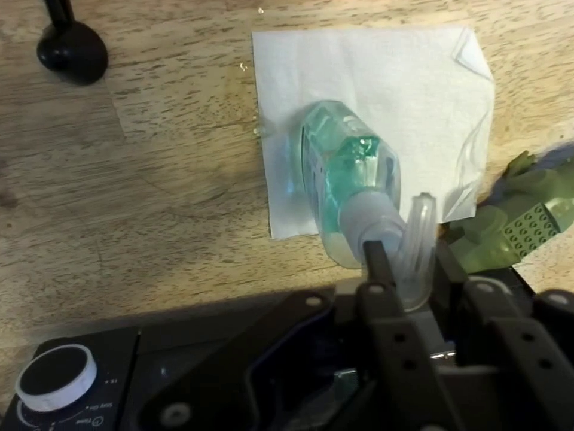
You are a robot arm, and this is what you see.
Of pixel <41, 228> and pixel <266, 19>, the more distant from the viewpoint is pixel <41, 228>.
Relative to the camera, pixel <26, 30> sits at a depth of 11 inches.
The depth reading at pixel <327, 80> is 11 inches.
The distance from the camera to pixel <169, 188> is 12 inches.
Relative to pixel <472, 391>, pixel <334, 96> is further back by 8 inches.
